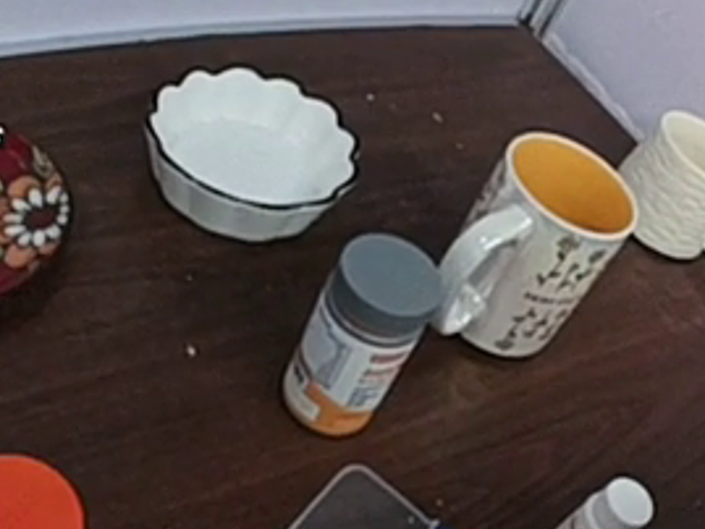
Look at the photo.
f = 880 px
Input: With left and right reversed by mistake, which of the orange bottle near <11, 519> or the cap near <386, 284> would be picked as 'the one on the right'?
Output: the orange bottle
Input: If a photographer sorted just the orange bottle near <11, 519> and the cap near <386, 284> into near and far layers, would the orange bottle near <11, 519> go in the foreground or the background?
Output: the foreground
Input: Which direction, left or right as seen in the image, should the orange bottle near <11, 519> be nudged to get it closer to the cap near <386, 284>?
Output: right
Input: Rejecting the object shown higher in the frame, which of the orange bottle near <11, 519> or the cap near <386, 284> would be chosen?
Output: the orange bottle
